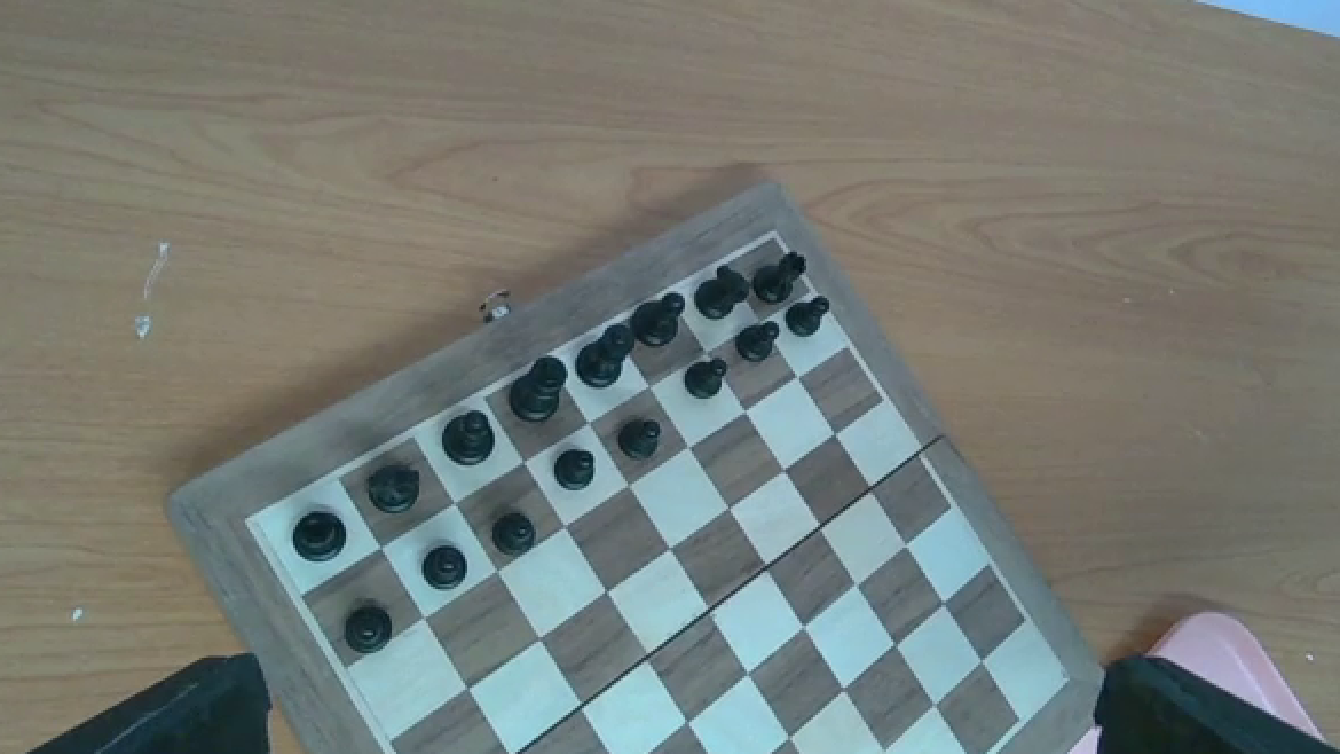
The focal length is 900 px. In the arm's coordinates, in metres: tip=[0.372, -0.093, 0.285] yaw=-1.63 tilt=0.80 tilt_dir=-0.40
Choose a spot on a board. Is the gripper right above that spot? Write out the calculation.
Board: at (708, 617)
Where the gripper would land: (456, 688)
Gap right in the picture ≈ 0.096 m
Gap up in the picture ≈ 0.027 m
Picture right, in the arm's axes = (cos(yaw), sin(yaw)) = (cos(-1.63), sin(-1.63)) = (-0.059, -0.998)
Picture up, in the arm's axes = (-sin(yaw), cos(yaw)) = (0.998, -0.059)
Move = gap right × picture right + gap up × picture up = 0.096 × (-0.059, -0.998) + 0.027 × (0.998, -0.059) = (0.021, -0.097) m
New position = tip + move = (0.372, -0.093) + (0.021, -0.097) = (0.393, -0.190) m
Length of the move = √(0.021² + (-0.097)²) = 0.099 m
Lined up (within 0.02 m)? 0.099 ≥ 0.02, so no
